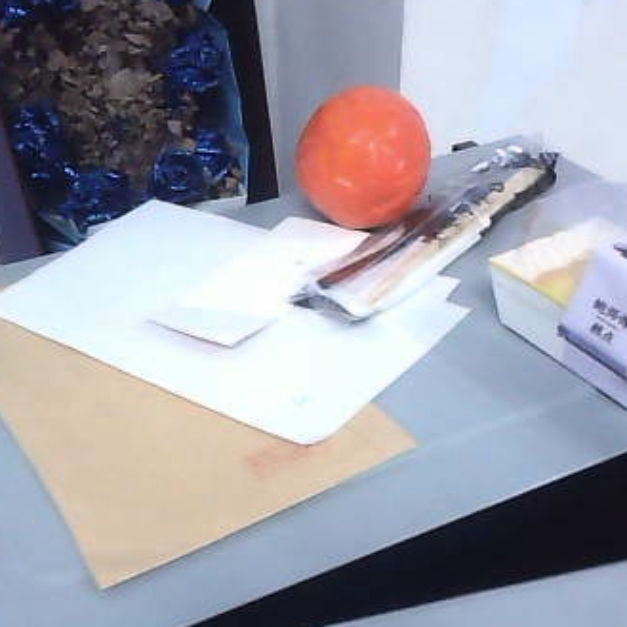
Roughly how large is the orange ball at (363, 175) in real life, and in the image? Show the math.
Actual span ≈ 7.5 cm
Edges: (363, 86), (363, 225)
Span in the image = 225 - 86 = 139 px
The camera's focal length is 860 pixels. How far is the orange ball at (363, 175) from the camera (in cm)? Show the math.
Depth = focal length * actual span / span in the image = 860 * 7.5 / 139 = 46.4 cm
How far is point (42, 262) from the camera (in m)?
0.50
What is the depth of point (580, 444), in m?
0.36
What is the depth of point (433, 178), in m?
0.54
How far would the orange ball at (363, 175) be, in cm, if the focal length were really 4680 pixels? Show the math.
Depth = focal length * actual span / span in the image = 4680 * 7.5 / 139 = 252.5 cm
